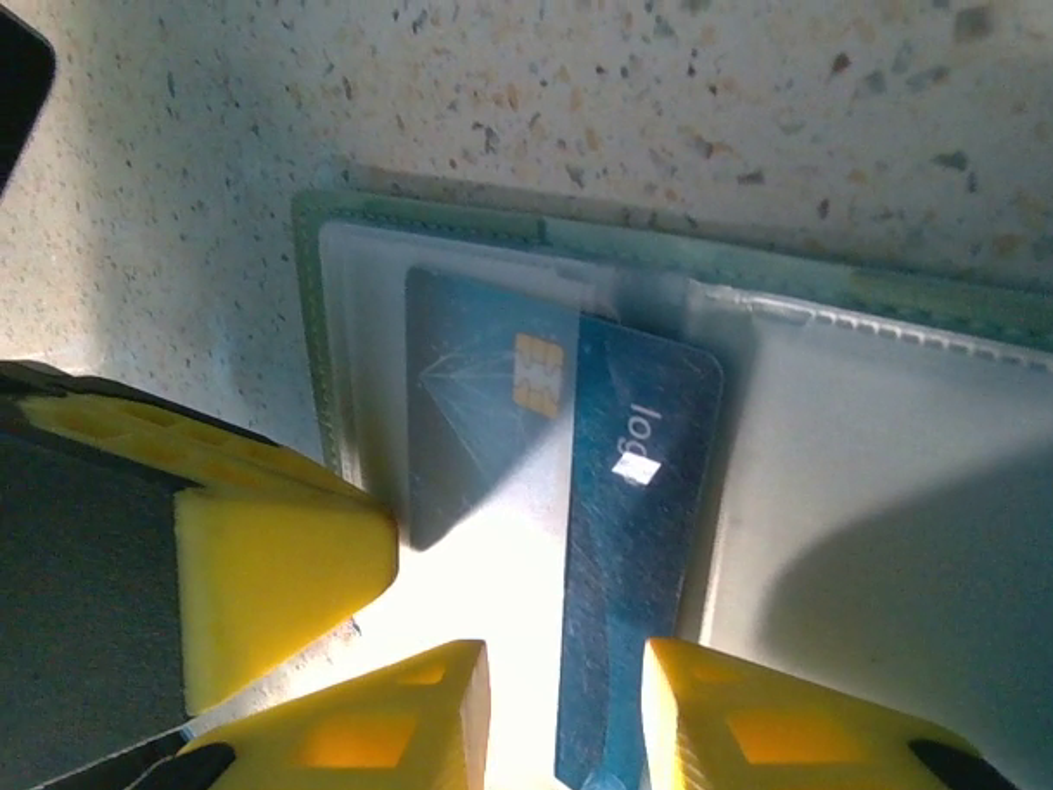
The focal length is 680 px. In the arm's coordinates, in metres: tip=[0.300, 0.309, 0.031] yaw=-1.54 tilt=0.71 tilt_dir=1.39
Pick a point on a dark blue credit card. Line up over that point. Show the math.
Dark blue credit card: pixel (631, 521)
Spot straight below the gripper: (634, 617)
Offset right in the image ~ -0.001 m
Offset up in the image ~ 0.016 m
Image right, in the arm's axes = (cos(yaw), sin(yaw)) = (cos(-1.54), sin(-1.54)) = (0.031, -1.000)
Image up, in the arm's axes = (-sin(yaw), cos(yaw)) = (1.000, 0.031)
Move = offset right * image right + offset up * image up = -0.001 * (0.031, -1.000) + 0.016 * (1.000, 0.031) = (0.016, 0.001) m
New position = tip + move = (0.300, 0.309) + (0.016, 0.001) = (0.316, 0.310) m
Distance to move = sqrt(0.016**2 + 0.001**2) = 0.016 m
Lined up before moving (within 0.02 m)? 0.016 < 0.02, so yes
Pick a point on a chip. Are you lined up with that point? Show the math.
Chip: pixel (538, 375)
Spot straight below the gripper: (634, 617)
Offset right in the image ~ -0.018 m
Offset up in the image ~ 0.036 m
Image right, in the arm's axes = (cos(yaw), sin(yaw)) = (cos(-1.54), sin(-1.54)) = (0.031, -1.000)
Image up, in the arm's axes = (-sin(yaw), cos(yaw)) = (1.000, 0.031)
Move = offset right * image right + offset up * image up = -0.018 * (0.031, -1.000) + 0.036 * (1.000, 0.031) = (0.035, 0.019) m
New position = tip + move = (0.300, 0.309) + (0.035, 0.019) = (0.335, 0.328) m
Distance to move = sqrt(0.035**2 + 0.019**2) = 0.040 m
Lined up (within 0.02 m)? 0.040 >= 0.02, so no
